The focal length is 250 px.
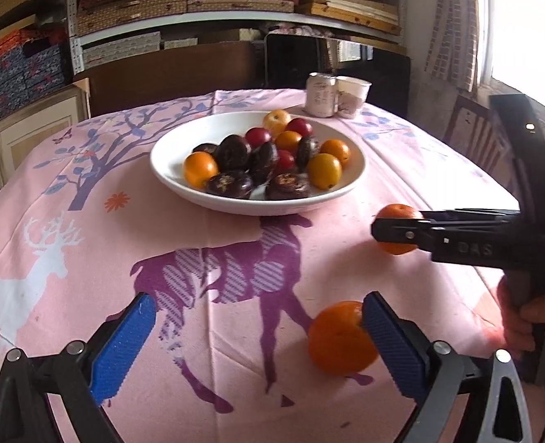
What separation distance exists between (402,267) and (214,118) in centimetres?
33.0

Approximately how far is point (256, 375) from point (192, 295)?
0.075 meters

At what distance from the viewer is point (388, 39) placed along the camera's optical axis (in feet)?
3.920

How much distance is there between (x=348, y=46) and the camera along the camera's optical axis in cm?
107.1

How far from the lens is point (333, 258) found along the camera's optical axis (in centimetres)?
20.5

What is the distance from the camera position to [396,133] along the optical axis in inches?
17.16

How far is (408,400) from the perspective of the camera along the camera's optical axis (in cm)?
11.0

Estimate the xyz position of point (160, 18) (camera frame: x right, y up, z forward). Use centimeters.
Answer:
(-49.5, 93.6, 79.3)

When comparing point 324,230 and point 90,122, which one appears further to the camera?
point 90,122

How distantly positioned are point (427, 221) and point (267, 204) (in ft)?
0.392

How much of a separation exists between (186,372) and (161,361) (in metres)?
0.017

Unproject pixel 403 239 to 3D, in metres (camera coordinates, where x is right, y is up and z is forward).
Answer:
(0.097, -0.013, 0.169)

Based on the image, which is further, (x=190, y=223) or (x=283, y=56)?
(x=283, y=56)

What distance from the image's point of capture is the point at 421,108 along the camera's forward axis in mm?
1352

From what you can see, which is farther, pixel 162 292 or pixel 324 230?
pixel 324 230

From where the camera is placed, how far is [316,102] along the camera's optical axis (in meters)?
0.474

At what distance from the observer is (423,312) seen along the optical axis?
0.528 feet

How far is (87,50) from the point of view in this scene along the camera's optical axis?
74.9 centimetres

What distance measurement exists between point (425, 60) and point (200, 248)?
5.685 feet

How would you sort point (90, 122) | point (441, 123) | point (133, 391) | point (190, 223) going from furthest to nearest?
1. point (441, 123)
2. point (90, 122)
3. point (190, 223)
4. point (133, 391)

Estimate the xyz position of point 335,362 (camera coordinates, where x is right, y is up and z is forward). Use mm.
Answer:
(35, -76, 120)

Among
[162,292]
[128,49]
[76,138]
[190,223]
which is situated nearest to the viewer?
[162,292]

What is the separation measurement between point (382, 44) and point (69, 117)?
5.789 feet
